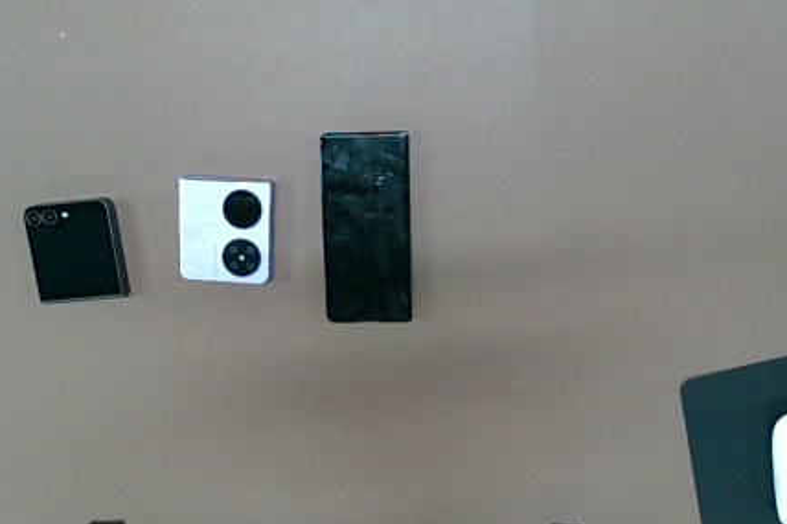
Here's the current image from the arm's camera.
The width of the small black phone near (364,166) is 6.8 centimetres.
The distance between the lens and the small black phone near (364,166) is 56.7 centimetres.
